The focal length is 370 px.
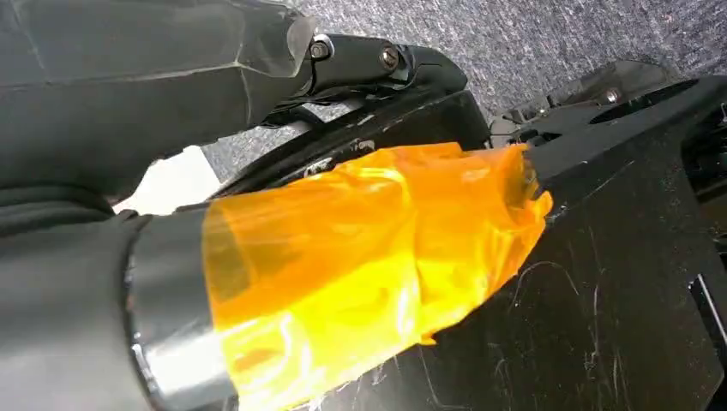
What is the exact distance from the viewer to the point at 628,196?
46 mm

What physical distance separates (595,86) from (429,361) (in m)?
0.135

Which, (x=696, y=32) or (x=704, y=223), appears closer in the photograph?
(x=704, y=223)

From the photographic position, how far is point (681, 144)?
0.166 feet

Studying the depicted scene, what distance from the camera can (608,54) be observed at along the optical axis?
0.134 m

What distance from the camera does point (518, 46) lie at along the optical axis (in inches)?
5.85

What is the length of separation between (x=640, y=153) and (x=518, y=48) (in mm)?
119

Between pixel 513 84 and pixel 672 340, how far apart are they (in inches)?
5.13

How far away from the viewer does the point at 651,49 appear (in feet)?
0.417

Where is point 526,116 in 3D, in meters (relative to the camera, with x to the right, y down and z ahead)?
(0.063, -0.039, 0.150)

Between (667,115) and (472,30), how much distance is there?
0.397ft

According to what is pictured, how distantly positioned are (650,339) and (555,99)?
123mm

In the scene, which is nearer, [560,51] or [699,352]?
[699,352]

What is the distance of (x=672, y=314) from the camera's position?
47 millimetres

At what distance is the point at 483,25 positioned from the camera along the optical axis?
6.01 inches

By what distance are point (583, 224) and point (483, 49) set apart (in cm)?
13.4

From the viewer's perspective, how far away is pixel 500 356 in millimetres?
40

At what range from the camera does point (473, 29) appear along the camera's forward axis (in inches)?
6.11

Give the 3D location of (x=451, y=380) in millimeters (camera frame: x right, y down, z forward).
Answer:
(8, 17, 38)

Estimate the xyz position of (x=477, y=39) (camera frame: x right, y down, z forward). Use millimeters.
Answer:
(44, -73, 156)

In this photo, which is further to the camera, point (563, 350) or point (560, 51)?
point (560, 51)
